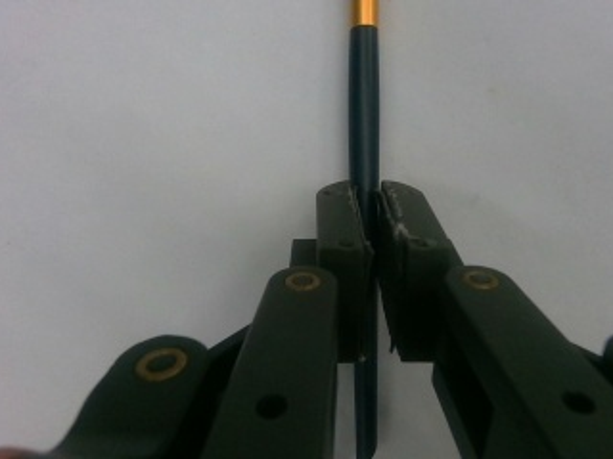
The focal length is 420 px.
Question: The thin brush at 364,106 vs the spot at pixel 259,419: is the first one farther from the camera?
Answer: Yes

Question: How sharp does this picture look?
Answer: Somewhat soft and grainy

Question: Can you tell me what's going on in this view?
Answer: A dark robotic gripper reaches in from the bottom of the frame, with its two jaws closed around a slender dark rod that has a gold-coloured part at the top. Everything is set against a plain, pale grey-white surface.

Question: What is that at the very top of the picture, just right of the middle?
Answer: It's a shiny gold-coloured section at the end of a slim, dark stick.

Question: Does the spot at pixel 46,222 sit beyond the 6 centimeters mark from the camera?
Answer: Yes

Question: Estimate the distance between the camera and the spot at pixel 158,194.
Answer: Around 11.5 centimeters

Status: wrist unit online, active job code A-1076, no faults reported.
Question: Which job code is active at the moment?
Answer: The active job code is A-1076.

